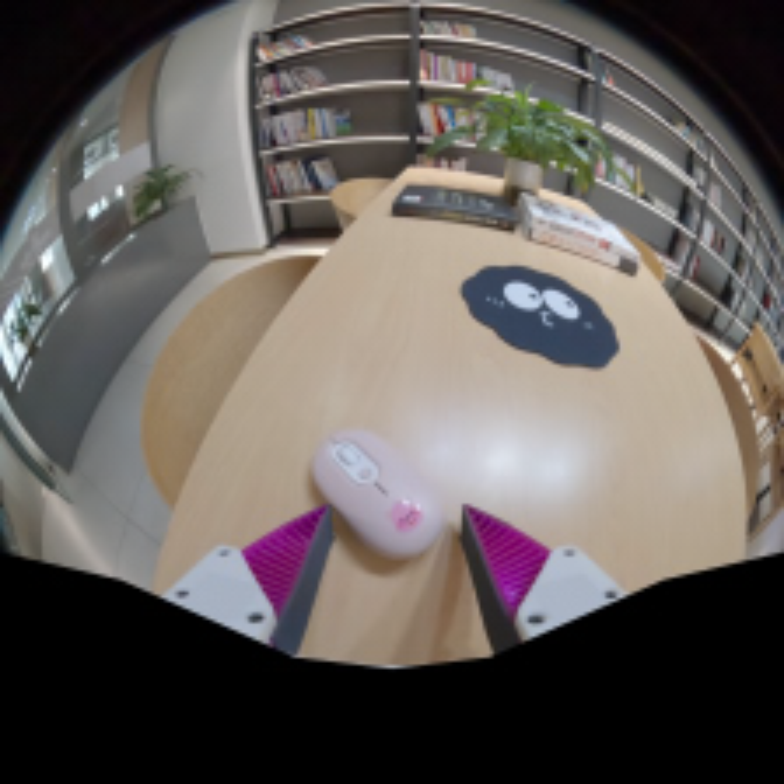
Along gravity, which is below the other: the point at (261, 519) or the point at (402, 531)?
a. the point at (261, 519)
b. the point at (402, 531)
a

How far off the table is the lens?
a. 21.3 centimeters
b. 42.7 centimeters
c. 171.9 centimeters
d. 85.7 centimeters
a

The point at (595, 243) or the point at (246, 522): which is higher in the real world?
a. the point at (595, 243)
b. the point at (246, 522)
a

